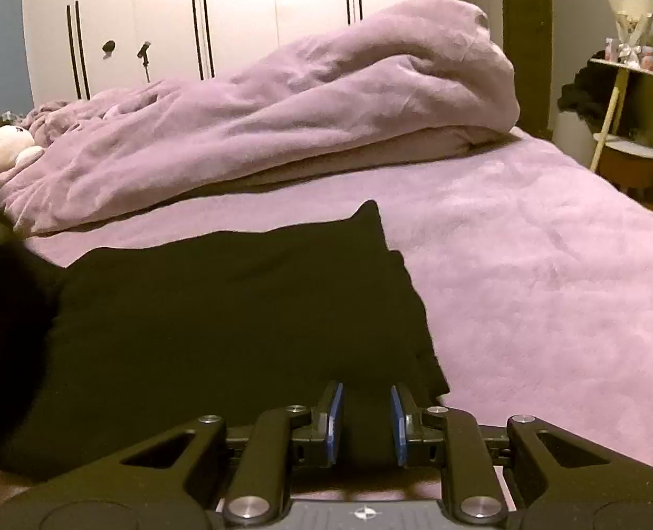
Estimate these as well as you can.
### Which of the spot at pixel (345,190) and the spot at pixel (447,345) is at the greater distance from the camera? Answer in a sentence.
It's the spot at pixel (345,190).

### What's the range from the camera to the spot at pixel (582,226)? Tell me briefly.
Estimated at 326 millimeters.

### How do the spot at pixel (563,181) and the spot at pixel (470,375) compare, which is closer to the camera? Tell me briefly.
Closer: the spot at pixel (470,375)

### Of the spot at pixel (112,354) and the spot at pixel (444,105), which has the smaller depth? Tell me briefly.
Going with the spot at pixel (112,354).

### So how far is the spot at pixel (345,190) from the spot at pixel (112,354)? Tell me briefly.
Just about 344 millimeters.

